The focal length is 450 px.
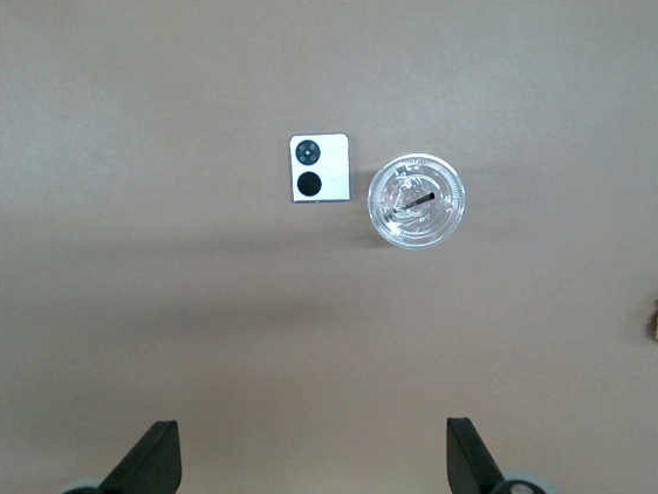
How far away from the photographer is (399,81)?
576 mm

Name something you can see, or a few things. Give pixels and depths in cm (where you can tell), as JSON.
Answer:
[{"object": "phone", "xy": [321, 167], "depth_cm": 59.6}, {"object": "clear plastic cup", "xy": [416, 199]}]

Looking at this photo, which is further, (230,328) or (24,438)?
(24,438)

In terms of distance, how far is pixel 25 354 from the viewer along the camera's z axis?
2.252ft

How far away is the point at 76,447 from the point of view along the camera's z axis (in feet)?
2.333

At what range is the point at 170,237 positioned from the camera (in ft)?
2.089

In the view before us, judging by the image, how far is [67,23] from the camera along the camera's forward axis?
0.597m

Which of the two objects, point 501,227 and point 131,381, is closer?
point 501,227

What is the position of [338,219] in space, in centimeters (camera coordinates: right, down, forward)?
(1.4, -3.7, 61.5)

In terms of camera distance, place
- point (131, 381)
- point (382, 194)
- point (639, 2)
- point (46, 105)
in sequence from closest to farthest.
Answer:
point (382, 194), point (639, 2), point (46, 105), point (131, 381)

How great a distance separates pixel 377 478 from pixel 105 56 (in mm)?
708

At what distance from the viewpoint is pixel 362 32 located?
570 mm

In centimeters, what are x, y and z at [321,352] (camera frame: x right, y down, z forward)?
(-1.1, 15.3, 65.0)

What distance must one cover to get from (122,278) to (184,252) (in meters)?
0.101

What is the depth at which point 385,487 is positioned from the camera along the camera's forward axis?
682 mm

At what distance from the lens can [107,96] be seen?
1.999 ft

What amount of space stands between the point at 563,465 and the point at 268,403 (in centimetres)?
45.2

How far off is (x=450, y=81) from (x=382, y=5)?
12.5 cm
